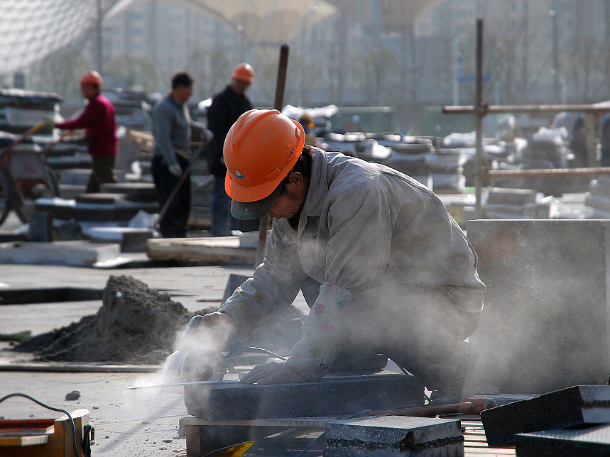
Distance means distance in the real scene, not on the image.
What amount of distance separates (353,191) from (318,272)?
75cm

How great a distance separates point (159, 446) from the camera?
599 cm

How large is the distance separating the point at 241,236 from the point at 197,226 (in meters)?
8.45

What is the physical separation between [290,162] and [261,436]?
941mm

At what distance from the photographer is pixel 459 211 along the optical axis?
21528mm

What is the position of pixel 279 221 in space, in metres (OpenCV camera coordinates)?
(-0.10, -0.03, 6.28)

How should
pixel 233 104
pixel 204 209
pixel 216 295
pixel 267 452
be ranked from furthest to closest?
1. pixel 204 209
2. pixel 233 104
3. pixel 216 295
4. pixel 267 452

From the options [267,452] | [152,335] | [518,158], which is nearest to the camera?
[267,452]

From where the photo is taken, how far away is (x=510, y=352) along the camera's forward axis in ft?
23.3

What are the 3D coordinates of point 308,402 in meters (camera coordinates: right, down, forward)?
(0.01, 0.59, 5.67)

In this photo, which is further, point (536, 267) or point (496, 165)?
point (496, 165)

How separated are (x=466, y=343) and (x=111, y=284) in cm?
415

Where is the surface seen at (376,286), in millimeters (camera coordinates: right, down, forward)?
(252, 206, 5926)

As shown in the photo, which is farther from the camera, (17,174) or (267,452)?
(17,174)

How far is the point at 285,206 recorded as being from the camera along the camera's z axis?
586cm

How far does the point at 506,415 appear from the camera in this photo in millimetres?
5247

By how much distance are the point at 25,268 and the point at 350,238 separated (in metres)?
12.7

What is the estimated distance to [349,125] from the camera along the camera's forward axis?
1980 inches

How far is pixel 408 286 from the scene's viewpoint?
19.9 ft

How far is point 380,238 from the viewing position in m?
5.56

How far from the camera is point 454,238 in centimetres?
618

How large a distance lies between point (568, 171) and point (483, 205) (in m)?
4.96

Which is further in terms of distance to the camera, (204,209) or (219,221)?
(204,209)
